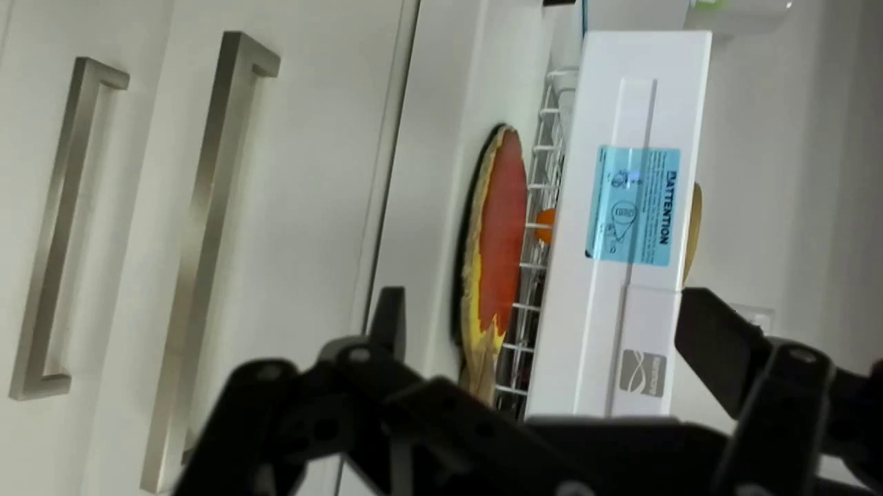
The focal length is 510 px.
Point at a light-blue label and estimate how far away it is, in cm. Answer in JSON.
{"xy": [636, 171], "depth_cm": 40.7}
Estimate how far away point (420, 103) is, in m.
0.27
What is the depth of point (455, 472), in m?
0.08
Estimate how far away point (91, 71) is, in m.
0.35
